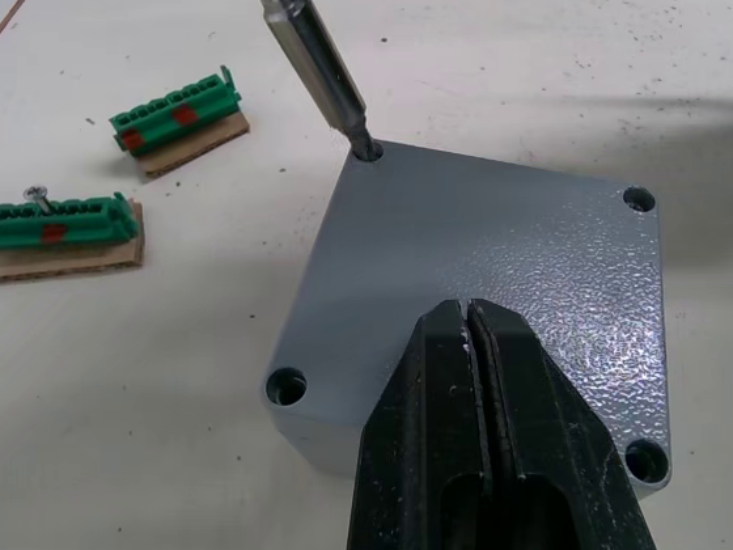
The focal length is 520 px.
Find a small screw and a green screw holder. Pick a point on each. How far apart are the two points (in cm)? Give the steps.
Small screw: at (35, 194), depth ≈ 15.9 cm
Green screw holder: at (174, 115), depth ≈ 19.2 cm
Gap across the image ≈ 4.5 cm
Depth gap = 19.2 − 15.9 = 3.3 cm
Straight-line distance = √(gap across the image² + depth gap²) = √(4.5² + 3.3²) = 5.6 cm
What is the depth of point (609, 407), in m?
0.094
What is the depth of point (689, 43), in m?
0.249
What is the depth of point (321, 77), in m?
0.108
